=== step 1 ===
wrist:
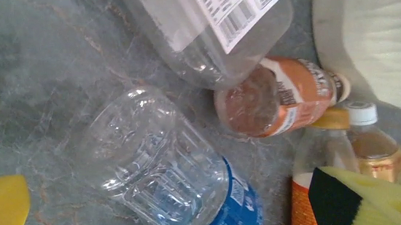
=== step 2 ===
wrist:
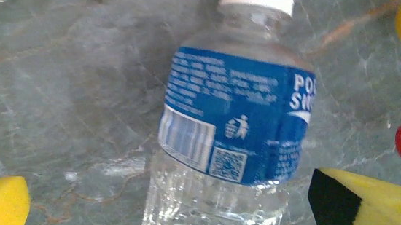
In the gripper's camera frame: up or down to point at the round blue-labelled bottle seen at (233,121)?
Up.

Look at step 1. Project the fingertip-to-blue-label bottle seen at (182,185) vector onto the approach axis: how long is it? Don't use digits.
Five centimetres.

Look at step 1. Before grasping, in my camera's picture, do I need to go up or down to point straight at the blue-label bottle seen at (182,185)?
Down.

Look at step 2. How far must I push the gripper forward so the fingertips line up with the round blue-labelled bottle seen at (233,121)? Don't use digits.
Two centimetres.

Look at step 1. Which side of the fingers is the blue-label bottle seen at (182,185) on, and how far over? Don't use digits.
Right: one centimetre.

